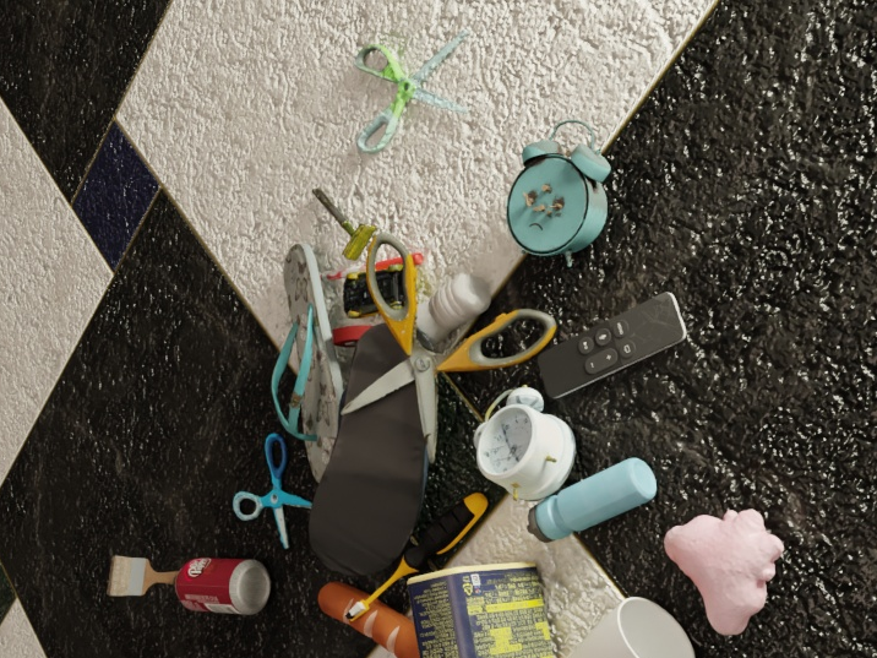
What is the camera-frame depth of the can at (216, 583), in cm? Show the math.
Opposite edges: (173, 583), (270, 588)
Real size across the view ≈ 11.4 cm
Apparent size = √((270 - 173)² + (588 - 583)²) = 97 px
Focal length ≈ 1120 px
Distance = focal length × real size / apparent size = 1120 × 11.4 / 97 = 131.6 cm
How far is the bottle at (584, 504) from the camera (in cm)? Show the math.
Opposite edges: (529, 530), (653, 472)
Real size across the view ≈ 12.3 cm
Apparent size = √((653 - 529)² + (530 - 472)²) = 137 px
Distance = focal length × real size / apparent size = 1120 × 12.3 / 137 = 100.6 cm
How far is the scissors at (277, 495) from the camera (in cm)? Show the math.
Opposite edges: (283, 438), (237, 518)
Real size across the view ≈ 10.7 cm
Apparent size = √((283 - 237)² + (518 - 438)²) = 92 px
Distance = focal length × real size / apparent size = 1120 × 10.7 / 92 = 130.3 cm
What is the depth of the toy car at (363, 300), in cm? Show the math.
Opposite edges: (342, 291), (405, 291)
Real size across the view ≈ 6.5 cm
Apparent size = 405 - 342 = 63 px
Distance = focal length × real size / apparent size = 1120 × 6.5 / 63 = 115.6 cm
